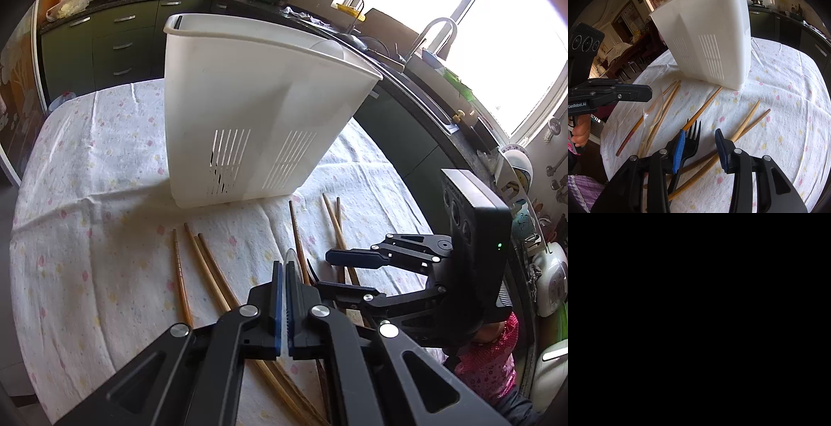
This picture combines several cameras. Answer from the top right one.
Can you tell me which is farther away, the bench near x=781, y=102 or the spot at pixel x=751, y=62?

spot at pixel x=751, y=62

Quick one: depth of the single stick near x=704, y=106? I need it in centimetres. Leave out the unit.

16.0

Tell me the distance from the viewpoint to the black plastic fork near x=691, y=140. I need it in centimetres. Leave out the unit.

13.6

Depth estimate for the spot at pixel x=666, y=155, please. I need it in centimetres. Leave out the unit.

7.6

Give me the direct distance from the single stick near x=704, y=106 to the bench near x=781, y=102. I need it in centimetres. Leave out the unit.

12.9

